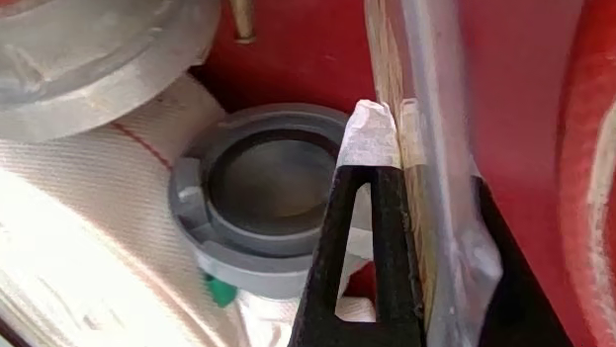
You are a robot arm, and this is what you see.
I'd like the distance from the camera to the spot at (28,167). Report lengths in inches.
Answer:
About 11.5 inches from the camera.
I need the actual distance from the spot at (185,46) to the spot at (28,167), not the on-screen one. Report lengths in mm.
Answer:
The distance is about 111 millimetres.
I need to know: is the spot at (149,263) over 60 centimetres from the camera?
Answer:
no
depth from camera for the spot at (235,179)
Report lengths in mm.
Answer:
Its depth is about 306 millimetres.
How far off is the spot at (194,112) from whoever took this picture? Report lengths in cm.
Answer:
Around 34.1 centimetres.
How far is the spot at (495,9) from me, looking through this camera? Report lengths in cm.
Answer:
25.2 centimetres or so.
